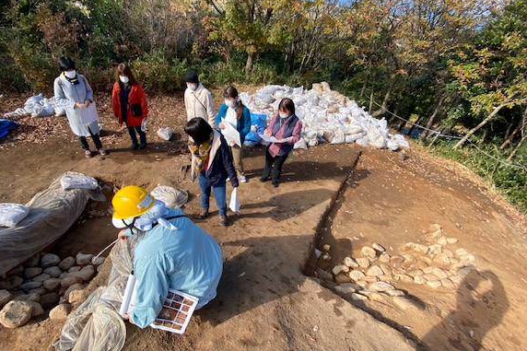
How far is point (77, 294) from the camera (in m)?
2.730
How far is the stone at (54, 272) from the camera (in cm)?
337.7
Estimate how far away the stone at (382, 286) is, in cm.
344.7
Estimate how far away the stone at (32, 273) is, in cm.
332.0
